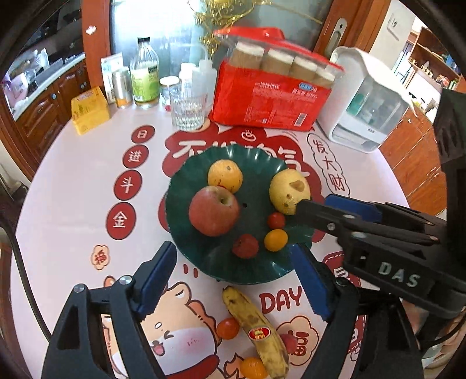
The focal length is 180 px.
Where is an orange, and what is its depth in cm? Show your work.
Location: (275, 240)
Endpoints: (265, 246), (286, 233)
Apparent size = sqrt((286 - 265)**2 + (246 - 233)**2) = 25 px
Real size ~ 3.6 cm
Distance from the camera = focal length * real size / apparent size = 180 * 3.6 / 25 = 25.9 cm
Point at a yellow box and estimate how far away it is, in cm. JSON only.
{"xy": [89, 107], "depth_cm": 30.4}
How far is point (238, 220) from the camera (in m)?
0.271
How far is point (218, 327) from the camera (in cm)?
18.0
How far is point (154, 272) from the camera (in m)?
0.079
